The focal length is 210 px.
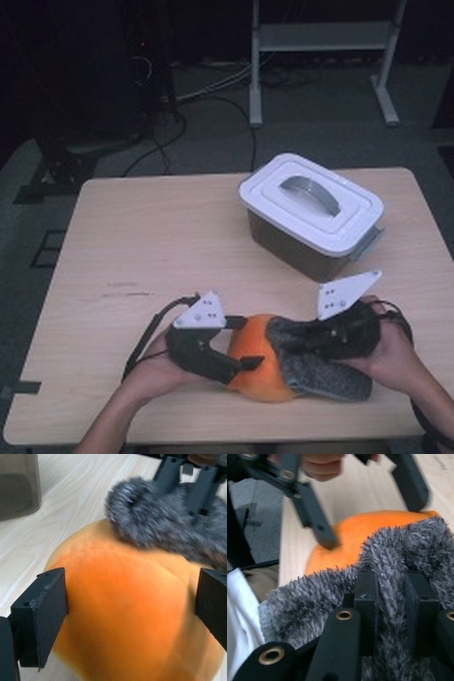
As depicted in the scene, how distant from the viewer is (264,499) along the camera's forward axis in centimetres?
149.4

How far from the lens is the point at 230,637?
0.276m

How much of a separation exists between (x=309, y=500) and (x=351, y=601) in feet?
0.238

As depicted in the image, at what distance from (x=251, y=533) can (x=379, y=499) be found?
3.867ft

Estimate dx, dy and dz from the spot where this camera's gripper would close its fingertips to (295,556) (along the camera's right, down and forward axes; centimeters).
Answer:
(-7.8, -2.2, 15.3)

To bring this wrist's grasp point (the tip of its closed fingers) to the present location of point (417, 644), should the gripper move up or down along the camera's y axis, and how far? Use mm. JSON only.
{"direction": "down", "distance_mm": 21}

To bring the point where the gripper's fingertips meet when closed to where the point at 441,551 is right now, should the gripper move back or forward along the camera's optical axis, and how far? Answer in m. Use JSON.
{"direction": "back", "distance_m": 0.021}

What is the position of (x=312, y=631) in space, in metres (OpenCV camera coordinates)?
(-0.013, 0.030, 0.099)

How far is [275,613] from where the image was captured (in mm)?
98

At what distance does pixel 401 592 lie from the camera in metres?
0.087

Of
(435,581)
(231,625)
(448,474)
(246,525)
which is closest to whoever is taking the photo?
(435,581)

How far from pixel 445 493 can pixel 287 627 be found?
0.289 m

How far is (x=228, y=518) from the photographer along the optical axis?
1.426 ft

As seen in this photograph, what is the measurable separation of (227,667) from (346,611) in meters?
0.257

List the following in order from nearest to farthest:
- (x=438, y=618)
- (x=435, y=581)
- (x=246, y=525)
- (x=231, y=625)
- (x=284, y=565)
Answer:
(x=438, y=618), (x=435, y=581), (x=284, y=565), (x=231, y=625), (x=246, y=525)

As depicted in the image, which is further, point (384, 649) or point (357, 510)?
point (357, 510)

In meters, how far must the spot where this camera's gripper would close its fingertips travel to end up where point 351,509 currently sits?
0.207

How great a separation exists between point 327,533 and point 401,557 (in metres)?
0.051

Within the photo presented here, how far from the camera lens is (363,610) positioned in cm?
7.3

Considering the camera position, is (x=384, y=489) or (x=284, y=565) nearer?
(x=284, y=565)

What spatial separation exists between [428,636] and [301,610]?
57 millimetres

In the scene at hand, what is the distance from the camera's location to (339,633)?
0.061 metres

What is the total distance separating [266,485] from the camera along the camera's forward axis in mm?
1587

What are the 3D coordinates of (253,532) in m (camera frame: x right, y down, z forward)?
(-0.524, -0.216, 1.320)

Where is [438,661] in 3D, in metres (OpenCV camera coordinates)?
(0.032, 0.031, 0.064)

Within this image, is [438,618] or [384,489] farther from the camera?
[384,489]

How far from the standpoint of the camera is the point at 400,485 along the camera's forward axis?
15.5 cm
